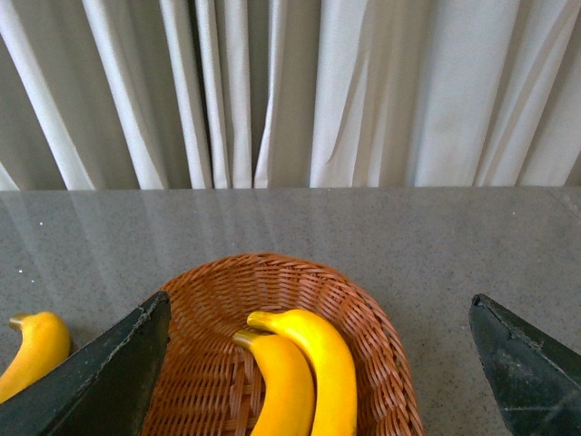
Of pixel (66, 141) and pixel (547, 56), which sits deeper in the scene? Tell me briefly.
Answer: Pixel (66, 141) lies farther out.
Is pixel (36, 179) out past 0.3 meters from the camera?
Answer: Yes
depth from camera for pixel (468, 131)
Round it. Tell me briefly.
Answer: That's 0.56 meters.
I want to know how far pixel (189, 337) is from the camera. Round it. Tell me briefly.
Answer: Looks like 0.35 meters.
